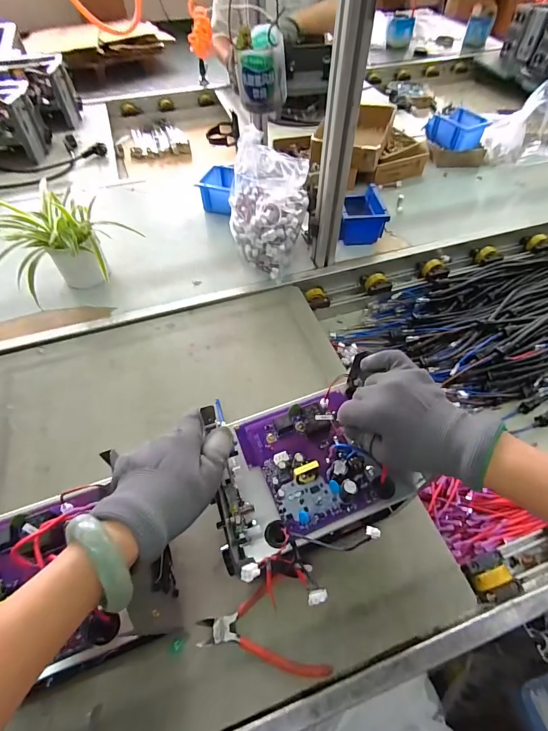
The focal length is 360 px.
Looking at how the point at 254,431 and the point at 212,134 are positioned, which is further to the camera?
the point at 212,134

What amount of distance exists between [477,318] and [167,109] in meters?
1.37

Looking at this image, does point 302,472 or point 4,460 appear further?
point 4,460

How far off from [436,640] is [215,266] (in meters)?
0.73

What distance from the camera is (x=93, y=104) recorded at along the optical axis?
130.4 centimetres

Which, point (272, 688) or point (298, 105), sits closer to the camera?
point (272, 688)

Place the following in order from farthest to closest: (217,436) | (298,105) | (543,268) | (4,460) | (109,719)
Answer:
(298,105) → (543,268) → (4,460) → (109,719) → (217,436)

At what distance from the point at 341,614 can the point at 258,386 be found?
13.30 inches

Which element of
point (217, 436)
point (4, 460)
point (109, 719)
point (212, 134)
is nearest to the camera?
point (217, 436)

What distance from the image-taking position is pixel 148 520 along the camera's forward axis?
0.26m

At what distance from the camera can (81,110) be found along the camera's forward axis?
1238mm

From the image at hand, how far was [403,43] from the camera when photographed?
1.67m

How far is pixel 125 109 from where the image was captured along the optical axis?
1292 millimetres

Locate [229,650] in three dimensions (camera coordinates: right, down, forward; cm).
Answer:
(-4.9, 31.9, 40.4)

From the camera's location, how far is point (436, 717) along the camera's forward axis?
18.16 inches

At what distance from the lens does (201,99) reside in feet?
4.54

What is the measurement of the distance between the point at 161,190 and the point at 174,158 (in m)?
0.33

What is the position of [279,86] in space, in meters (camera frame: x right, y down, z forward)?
(0.007, -0.352, 0.456)

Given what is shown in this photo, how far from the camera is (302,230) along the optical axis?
2.677 feet

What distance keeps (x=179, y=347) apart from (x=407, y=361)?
43.1 centimetres

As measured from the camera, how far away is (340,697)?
1.244ft

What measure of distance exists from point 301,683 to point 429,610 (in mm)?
171

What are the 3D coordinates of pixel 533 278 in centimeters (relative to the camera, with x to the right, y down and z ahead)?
(59.7, -20.1, 83.1)
